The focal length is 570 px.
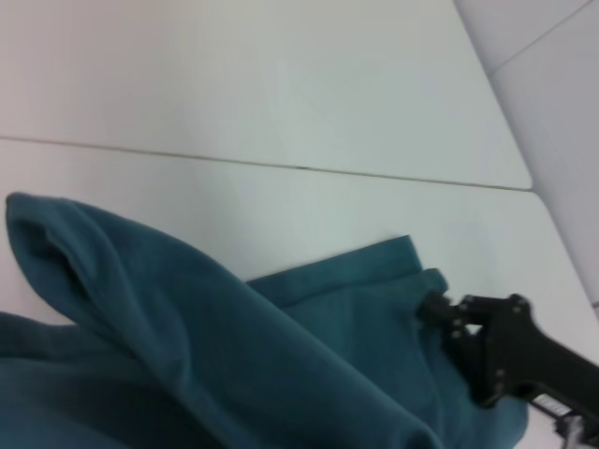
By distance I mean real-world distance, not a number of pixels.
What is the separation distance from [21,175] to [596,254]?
71.8cm

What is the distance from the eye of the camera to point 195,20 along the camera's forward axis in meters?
0.51

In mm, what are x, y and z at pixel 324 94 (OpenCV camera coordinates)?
(32, -137, 591)

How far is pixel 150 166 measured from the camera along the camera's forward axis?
413 mm

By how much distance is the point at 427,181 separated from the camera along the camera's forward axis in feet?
2.13

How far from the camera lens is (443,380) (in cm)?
50.3

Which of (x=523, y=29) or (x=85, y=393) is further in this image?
(x=523, y=29)

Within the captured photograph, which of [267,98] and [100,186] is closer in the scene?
[100,186]

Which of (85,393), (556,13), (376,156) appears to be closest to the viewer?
(85,393)

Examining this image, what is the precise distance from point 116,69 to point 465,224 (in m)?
0.42

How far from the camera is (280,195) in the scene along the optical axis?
1.593 feet

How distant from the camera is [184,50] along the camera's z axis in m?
0.49

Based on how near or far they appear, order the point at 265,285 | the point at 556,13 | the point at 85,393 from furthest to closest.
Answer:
1. the point at 556,13
2. the point at 265,285
3. the point at 85,393

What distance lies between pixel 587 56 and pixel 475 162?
226mm

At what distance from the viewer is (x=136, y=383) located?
33.6cm

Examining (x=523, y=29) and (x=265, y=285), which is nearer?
(x=265, y=285)

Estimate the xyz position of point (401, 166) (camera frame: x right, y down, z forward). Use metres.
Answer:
(0.118, -0.066, 0.625)

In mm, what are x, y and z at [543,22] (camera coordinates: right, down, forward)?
(361, -296, 832)

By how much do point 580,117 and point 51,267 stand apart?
2.409 feet

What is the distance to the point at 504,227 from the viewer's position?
0.71 meters

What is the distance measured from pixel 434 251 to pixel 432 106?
230mm

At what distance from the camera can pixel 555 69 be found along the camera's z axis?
32.27 inches

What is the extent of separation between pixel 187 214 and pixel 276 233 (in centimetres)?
8.1
